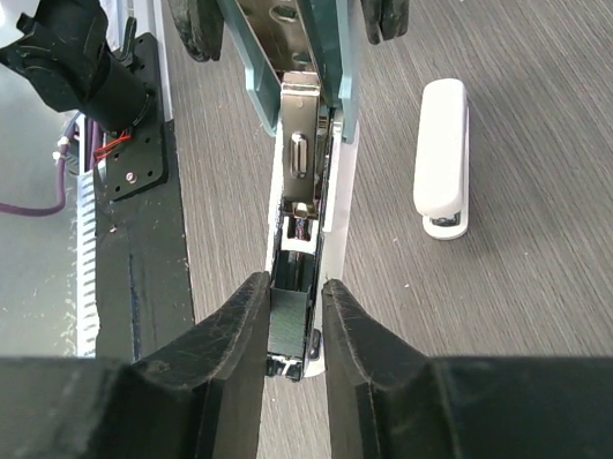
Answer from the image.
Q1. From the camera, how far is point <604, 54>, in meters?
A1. It's about 0.308m away.

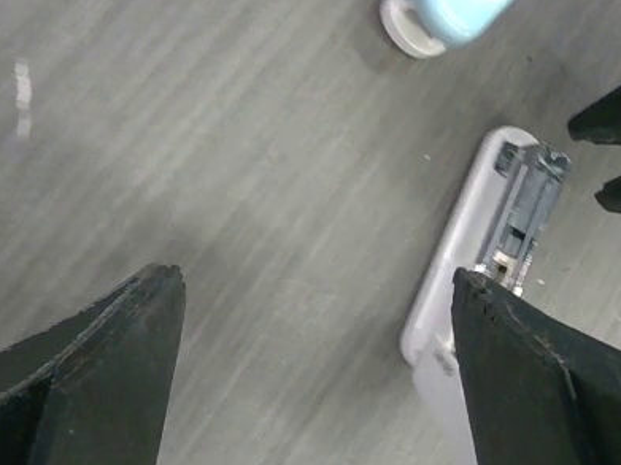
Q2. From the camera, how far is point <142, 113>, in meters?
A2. It's about 0.207m away.

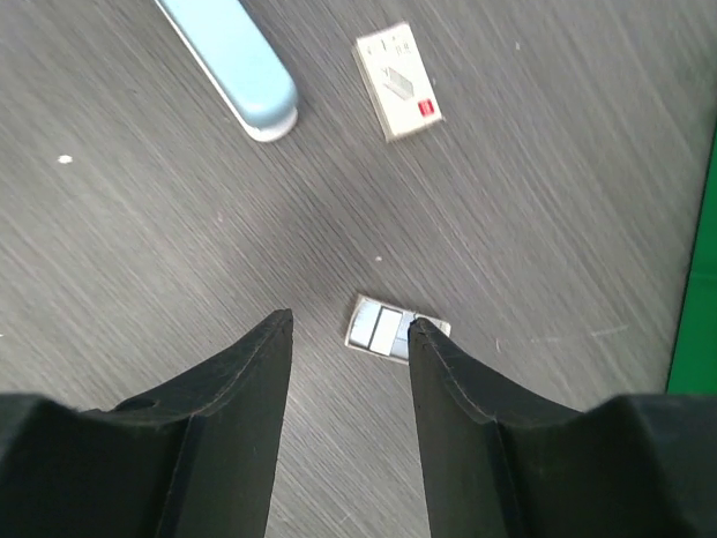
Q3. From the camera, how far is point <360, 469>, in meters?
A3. It's about 0.275m away.

